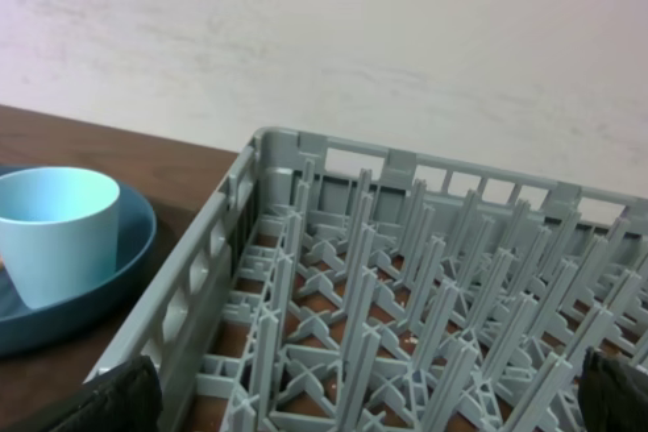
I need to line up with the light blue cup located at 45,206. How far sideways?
218 mm to the left
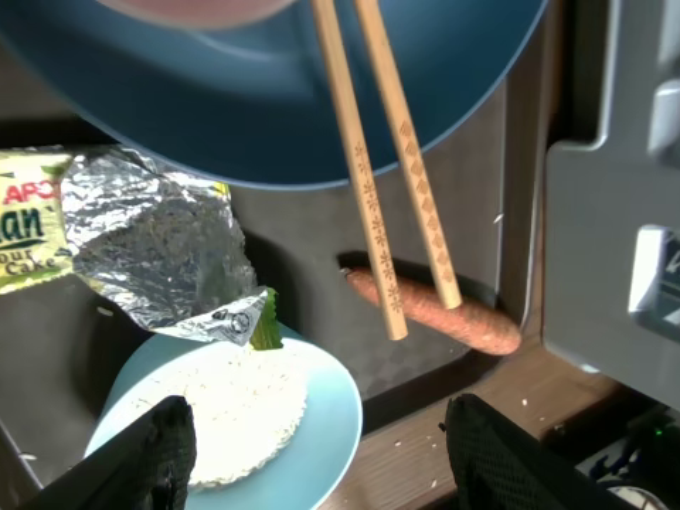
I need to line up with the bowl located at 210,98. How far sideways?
39 mm to the left
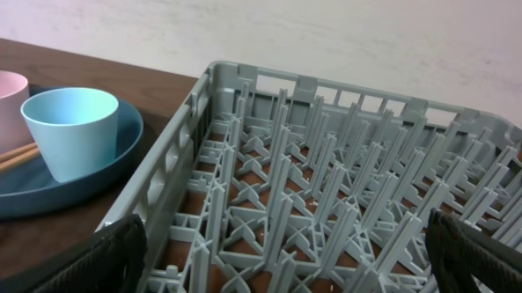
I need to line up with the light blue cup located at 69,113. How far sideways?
218 mm to the left
